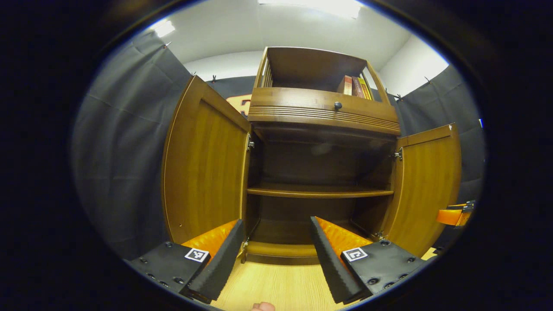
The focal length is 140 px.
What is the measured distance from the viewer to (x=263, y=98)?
16.76 inches

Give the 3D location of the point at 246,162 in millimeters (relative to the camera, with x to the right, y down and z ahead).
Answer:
(-91, 16, 406)

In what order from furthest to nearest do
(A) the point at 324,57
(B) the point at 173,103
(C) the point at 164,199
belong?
1. (B) the point at 173,103
2. (A) the point at 324,57
3. (C) the point at 164,199

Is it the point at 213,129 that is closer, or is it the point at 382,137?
the point at 213,129

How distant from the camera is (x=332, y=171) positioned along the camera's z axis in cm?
76.9

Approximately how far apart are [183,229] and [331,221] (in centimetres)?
83.6

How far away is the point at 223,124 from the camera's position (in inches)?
10.47

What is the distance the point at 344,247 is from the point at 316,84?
3.557 feet

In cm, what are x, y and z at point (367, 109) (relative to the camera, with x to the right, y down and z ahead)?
(32.5, -19.3, 39.1)

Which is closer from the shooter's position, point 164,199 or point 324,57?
point 164,199

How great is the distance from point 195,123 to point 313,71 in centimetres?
87.3

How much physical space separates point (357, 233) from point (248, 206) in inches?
22.79

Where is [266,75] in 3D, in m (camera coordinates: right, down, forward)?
(-0.055, -0.500, 0.625)

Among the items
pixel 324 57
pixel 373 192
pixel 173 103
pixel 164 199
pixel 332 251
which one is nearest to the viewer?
pixel 332 251

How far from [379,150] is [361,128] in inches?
9.26

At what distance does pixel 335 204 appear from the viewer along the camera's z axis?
750 millimetres

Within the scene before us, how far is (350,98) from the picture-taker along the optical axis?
405 mm

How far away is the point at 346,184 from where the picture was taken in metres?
0.75

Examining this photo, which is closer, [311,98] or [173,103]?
[311,98]

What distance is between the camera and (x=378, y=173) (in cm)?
50.0

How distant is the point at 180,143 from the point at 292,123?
328 millimetres

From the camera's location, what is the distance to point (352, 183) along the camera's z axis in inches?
29.37

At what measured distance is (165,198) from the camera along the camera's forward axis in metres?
0.13
